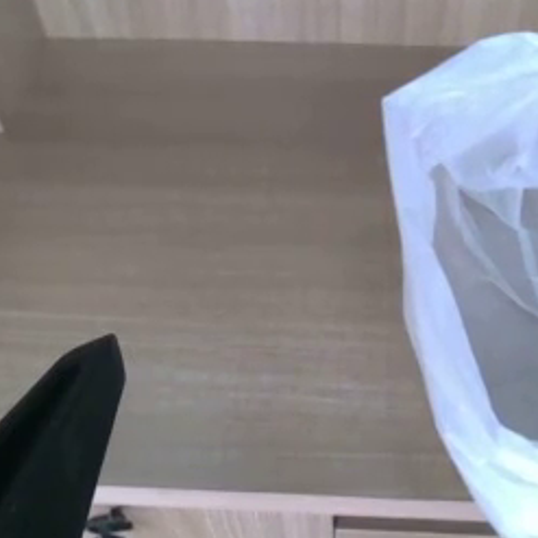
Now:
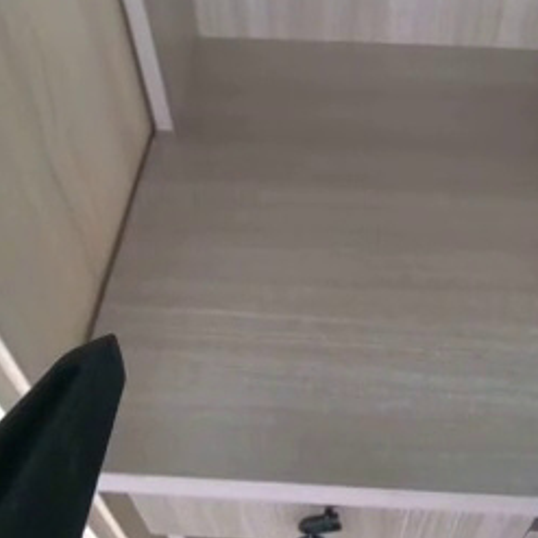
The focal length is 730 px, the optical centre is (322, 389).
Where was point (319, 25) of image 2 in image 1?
[162, 24]
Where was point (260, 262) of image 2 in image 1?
[67, 262]
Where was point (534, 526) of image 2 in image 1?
[337, 524]
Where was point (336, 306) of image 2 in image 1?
[135, 305]
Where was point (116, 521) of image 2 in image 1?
out of view
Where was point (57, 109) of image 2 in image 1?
out of view
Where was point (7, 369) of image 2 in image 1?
out of view
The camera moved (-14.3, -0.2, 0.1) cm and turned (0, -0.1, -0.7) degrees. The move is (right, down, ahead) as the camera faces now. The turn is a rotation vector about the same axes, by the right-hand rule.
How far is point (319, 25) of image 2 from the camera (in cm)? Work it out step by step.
Match in image 1: (162, 24)
Lens distortion: small
Without the rotation = (162, 24) rotated by (0, 0.1, 0.7) degrees = (168, 22)
Disparity in x = 168 − 319 = -151 px
Pixels from centre = 168 − 322 = -154 px
Depth = (focal length × move right − pixels from centre × move ahead) / disparity = (730 × (-14.3) − (-154) × 0.1) / (-151) = (-10439 − (-15.4)) / (-151) = -10423.6 / (-151) = 69.0 cm
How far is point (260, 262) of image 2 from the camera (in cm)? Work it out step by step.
Match in image 1: (67, 262)
Lens distortion: small
Without the rotation = (67, 262) rotated by (0, 0.1, 0.7) degrees = (70, 259)
Disparity in x = 70 − 260 = -190 px
Pixels from centre = 70 − 322 = -252 px
Depth = (focal length × move right − pixels from centre × move ahead) / disparity = (730 × (-14.3) − (-252) × 0.1) / (-190) = (-10439 − (-25.2)) / (-190) = -10413.8 / (-190) = 54.8 cm
